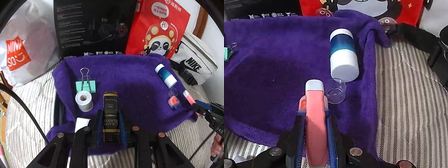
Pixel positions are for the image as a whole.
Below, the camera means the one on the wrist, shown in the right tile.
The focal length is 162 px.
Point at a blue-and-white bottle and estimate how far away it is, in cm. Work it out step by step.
Position in the image: (343, 56)
Edge pixels: (330, 56), (356, 55)
Size in the image = √((356 − 330)² + (56 − 55)²) = 26 px
Real size ≈ 3.4 cm
Depth = focal length × real size ÷ size in the image = 162 × 3.4 ÷ 26 = 21.2 cm
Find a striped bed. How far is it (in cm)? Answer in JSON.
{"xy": [431, 124], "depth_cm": 16.1}
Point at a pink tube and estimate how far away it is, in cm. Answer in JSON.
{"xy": [316, 122], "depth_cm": 11.5}
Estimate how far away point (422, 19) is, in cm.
23.4
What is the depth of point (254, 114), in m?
0.199
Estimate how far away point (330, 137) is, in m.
0.093
